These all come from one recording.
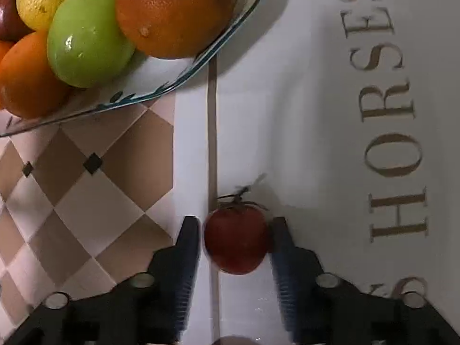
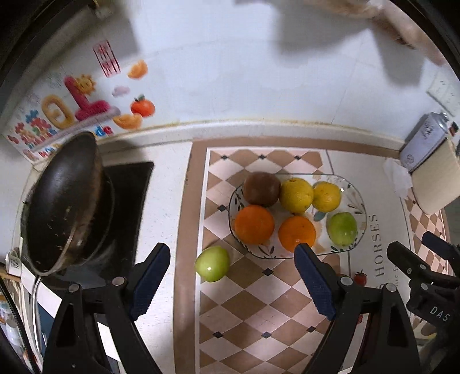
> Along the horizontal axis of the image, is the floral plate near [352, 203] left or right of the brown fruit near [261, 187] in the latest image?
Right
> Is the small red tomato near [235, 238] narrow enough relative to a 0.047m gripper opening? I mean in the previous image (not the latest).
Yep
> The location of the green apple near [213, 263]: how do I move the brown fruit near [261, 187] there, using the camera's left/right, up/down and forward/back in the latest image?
Left 0.073m, then down 0.111m, then back 0.023m
